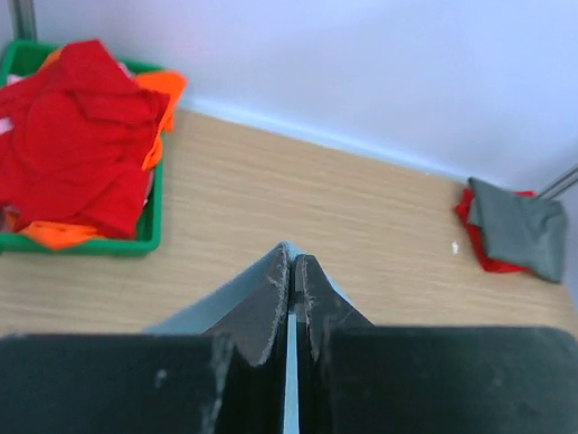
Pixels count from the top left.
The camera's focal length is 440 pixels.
Question: For point column 200, row 298 and point column 472, row 91, which is farther from the camera? Use a full sentence.
Answer: Of point column 200, row 298 and point column 472, row 91, the one farther from the camera is point column 472, row 91.

Question: Between point column 87, row 215 and point column 350, row 254, which is further from where the shot was taken? Use a full sentence.
Answer: From the camera's viewpoint, the farther of point column 350, row 254 and point column 87, row 215 is point column 350, row 254.

Question: How far does point column 65, row 162 sit from point column 350, row 254? Use a full sentence.
Answer: Point column 65, row 162 lies at a distance from point column 350, row 254 of about 48.3 cm.

Question: Which one is more in the foreground, point column 493, row 71 or point column 65, row 162? Use a full sentence.
Answer: From the camera's viewpoint, the closer of point column 493, row 71 and point column 65, row 162 is point column 65, row 162.

Question: What is the depth value of point column 483, row 86? Use a full sentence.
Answer: The camera's distance to point column 483, row 86 comes out to 83.4 cm.

